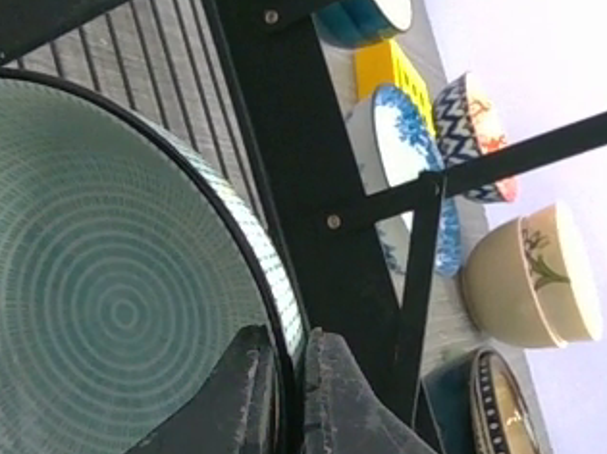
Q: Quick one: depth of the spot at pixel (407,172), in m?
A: 0.540 meters
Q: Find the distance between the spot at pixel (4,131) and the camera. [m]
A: 0.163 meters
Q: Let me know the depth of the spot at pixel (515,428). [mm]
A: 490 millimeters
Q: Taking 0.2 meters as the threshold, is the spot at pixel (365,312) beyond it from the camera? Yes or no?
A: yes
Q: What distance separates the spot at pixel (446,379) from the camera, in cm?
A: 43.9 centimeters
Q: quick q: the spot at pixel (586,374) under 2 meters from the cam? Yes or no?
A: yes
